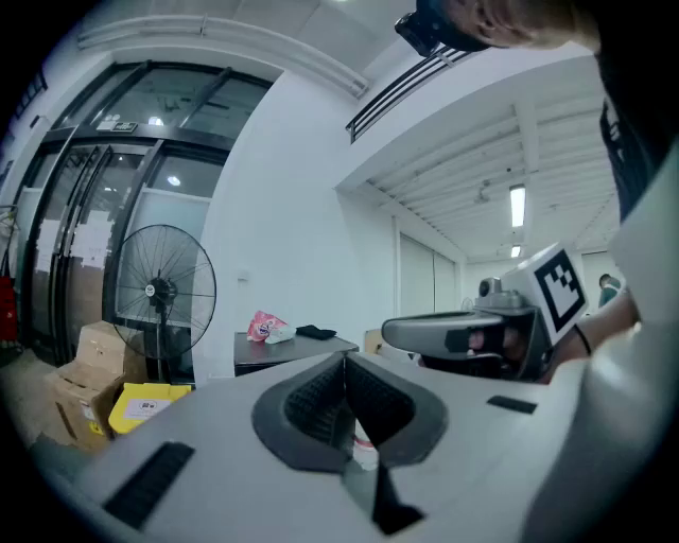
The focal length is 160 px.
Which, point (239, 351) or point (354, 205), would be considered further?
point (354, 205)

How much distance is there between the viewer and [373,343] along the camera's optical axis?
1.867 metres

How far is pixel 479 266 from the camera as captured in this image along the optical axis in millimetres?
4026

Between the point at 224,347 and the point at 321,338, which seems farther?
the point at 224,347

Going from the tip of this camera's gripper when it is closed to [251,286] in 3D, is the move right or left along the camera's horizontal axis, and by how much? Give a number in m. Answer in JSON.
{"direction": "left", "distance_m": 0.746}

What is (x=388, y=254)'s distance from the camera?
2288mm

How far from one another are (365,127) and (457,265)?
4.556 metres

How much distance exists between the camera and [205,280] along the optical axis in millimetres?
890

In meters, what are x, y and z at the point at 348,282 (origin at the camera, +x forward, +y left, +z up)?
(1.783, -0.069, -0.118)

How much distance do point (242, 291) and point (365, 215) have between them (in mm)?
1702

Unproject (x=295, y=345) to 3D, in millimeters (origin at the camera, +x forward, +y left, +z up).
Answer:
(775, 245, -383)

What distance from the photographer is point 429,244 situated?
10.629 feet

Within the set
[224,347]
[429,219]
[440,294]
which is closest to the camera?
[224,347]

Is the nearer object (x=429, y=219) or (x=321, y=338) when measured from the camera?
(x=321, y=338)

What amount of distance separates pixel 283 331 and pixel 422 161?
2.174 meters

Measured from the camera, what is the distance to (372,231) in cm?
212.8

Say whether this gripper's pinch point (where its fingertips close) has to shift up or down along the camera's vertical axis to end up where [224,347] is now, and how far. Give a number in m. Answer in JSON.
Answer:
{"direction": "down", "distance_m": 0.532}

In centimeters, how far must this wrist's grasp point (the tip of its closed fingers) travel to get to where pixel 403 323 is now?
4.5

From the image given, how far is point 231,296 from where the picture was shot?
1.105m

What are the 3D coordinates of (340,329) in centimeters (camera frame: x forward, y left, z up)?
(164.7, 2.5, -61.0)

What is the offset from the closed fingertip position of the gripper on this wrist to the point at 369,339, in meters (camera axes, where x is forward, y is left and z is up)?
(1.728, -0.323, -0.770)

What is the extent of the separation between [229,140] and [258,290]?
1.768m

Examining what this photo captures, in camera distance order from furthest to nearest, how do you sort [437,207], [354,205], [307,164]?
[437,207], [354,205], [307,164]

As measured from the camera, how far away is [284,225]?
1.404 m

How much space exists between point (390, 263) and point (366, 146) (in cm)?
155.4

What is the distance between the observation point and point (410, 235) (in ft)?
9.395

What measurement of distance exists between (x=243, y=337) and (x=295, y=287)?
68.5cm
